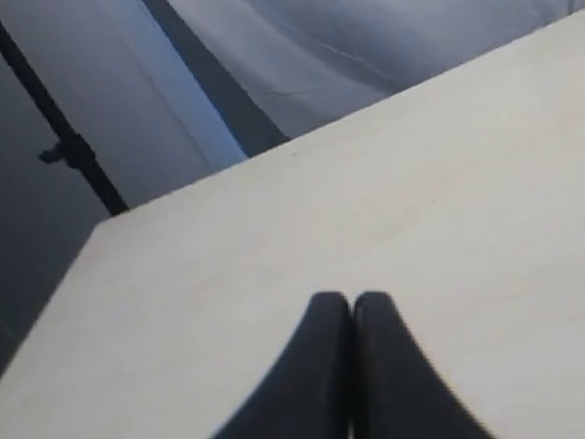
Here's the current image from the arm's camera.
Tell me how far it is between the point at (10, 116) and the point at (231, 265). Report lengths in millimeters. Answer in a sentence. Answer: As the crow flies, the point at (10, 116) to the point at (231, 265) is 644 millimetres.
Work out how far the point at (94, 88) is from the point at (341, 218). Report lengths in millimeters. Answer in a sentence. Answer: The point at (341, 218) lies at a distance from the point at (94, 88) of about 648 millimetres.
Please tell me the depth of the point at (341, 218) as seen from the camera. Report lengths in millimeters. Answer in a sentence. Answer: The estimated depth of the point at (341, 218) from the camera is 561 millimetres.
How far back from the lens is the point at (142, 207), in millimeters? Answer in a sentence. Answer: The point at (142, 207) appears at a camera distance of 793 millimetres.
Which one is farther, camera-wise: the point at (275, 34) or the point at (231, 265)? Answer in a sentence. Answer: Of the point at (275, 34) and the point at (231, 265), the one with the larger depth is the point at (275, 34).
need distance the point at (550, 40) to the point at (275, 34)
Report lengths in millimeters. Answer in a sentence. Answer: The point at (275, 34) lies at a distance from the point at (550, 40) of about 415 millimetres.
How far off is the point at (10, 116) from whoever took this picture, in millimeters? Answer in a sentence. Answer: The range from the camera to the point at (10, 116) is 1087 millimetres.
